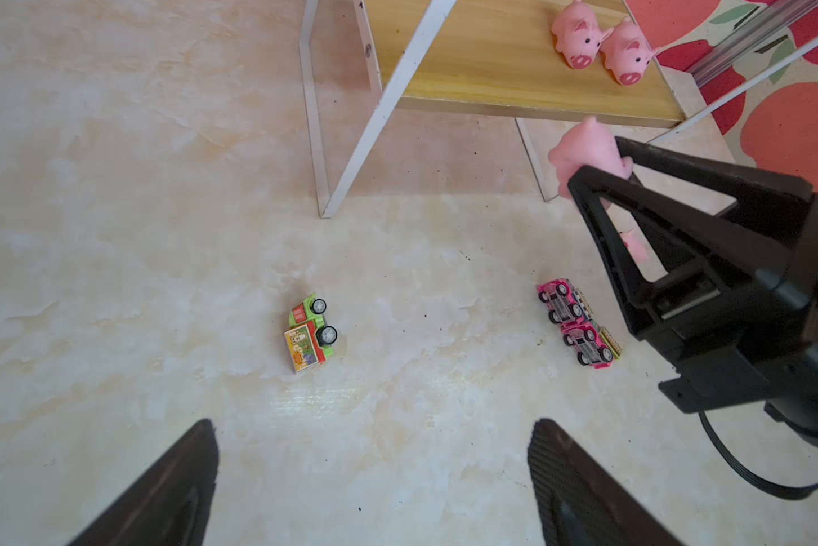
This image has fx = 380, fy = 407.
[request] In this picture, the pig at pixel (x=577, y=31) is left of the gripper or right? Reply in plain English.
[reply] Right, I think.
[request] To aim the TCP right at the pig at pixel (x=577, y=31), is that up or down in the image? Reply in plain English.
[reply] Nudge it up.
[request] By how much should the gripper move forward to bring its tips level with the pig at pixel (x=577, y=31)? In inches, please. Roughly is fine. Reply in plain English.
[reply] That'd be 10 inches.
